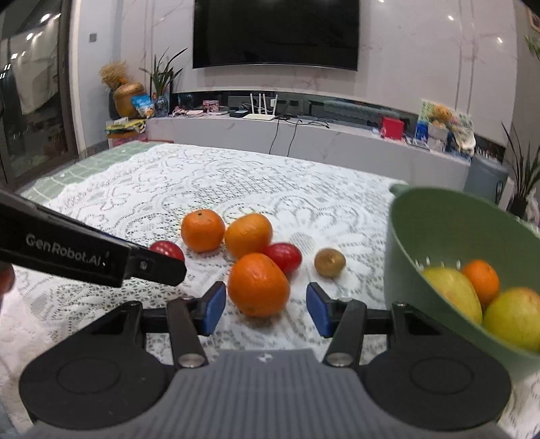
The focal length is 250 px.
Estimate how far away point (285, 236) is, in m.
0.273
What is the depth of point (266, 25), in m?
1.293
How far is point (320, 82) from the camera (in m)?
1.479
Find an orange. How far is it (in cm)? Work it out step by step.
Pixel: (257, 287)
Endpoints: (236, 261), (278, 312)
Size in pixels = √((278 − 236)² + (312 − 261)²) = 66 px
Actual size ≈ 4.7 cm
Distance from the camera = focal length × actual size ÷ size in pixels = 250 × 4.7 ÷ 66 = 17.8 cm
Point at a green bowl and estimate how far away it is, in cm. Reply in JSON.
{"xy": [445, 226], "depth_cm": 21.2}
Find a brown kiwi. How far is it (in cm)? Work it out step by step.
Pixel: (330, 261)
Endpoints: (316, 254), (341, 271)
Size in pixels = √((341 − 316)² + (271 − 254)²) = 30 px
Actual size ≈ 2.6 cm
Distance from the camera = focal length × actual size ÷ size in pixels = 250 × 2.6 ÷ 30 = 21.7 cm
